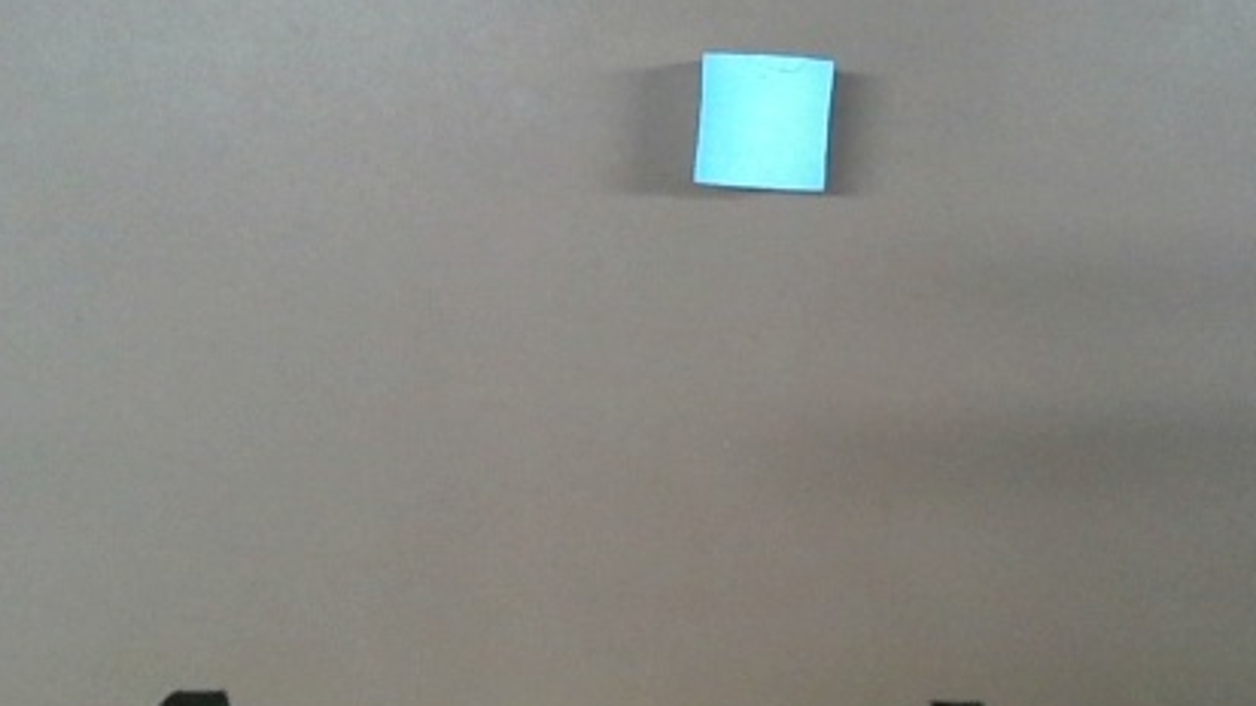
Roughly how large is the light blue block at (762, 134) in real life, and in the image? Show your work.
Physical size ≈ 5.9 cm
Edge pixels: (759, 186), (769, 56)
Size in pixels = √((769 - 759)² + (186 - 56)²) = 130 px
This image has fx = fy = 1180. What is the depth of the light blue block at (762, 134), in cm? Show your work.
Depth = focal length · physical size / size in pixels = 1180 · 5.9 / 130 = 53.6 cm
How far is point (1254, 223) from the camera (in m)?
0.601
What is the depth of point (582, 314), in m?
0.621
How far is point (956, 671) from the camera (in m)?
0.644
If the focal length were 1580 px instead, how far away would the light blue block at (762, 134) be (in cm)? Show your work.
Depth = focal length · physical size / size in pixels = 1580 · 5.9 / 130 = 71.7 cm
